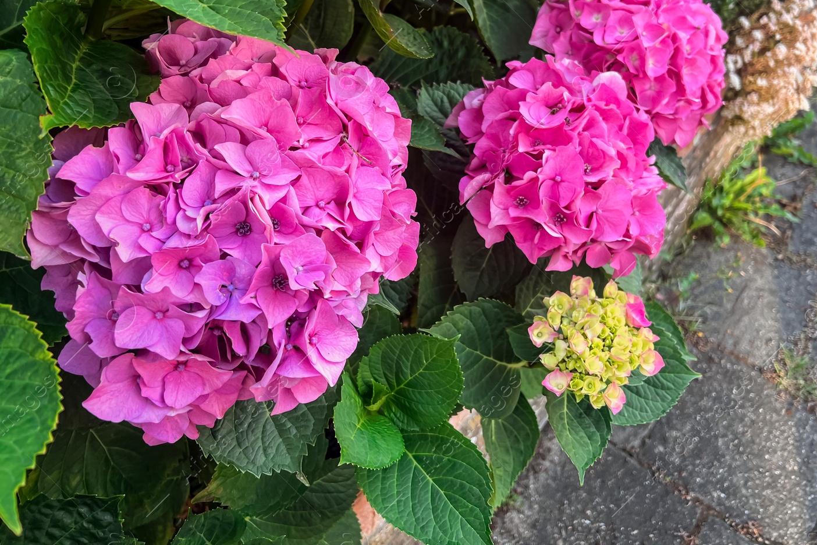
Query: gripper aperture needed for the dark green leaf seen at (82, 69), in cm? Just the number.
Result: 6
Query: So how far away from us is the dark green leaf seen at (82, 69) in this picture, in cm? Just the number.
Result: 40
